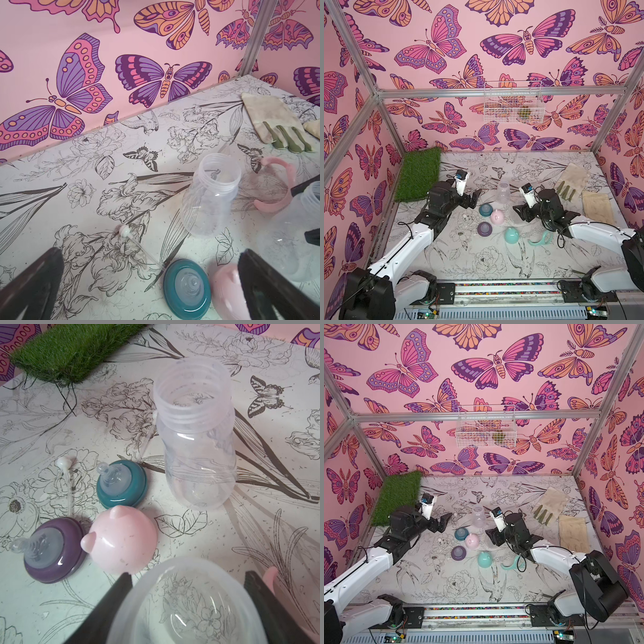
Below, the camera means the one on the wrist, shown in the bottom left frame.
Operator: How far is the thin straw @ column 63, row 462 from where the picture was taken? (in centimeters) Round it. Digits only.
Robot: 29
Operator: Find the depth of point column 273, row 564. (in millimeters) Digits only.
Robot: 170
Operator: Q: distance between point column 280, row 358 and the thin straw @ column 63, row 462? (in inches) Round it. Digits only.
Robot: 16
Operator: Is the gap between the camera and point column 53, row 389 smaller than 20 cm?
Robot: no
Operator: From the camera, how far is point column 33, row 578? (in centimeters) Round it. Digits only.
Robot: 22
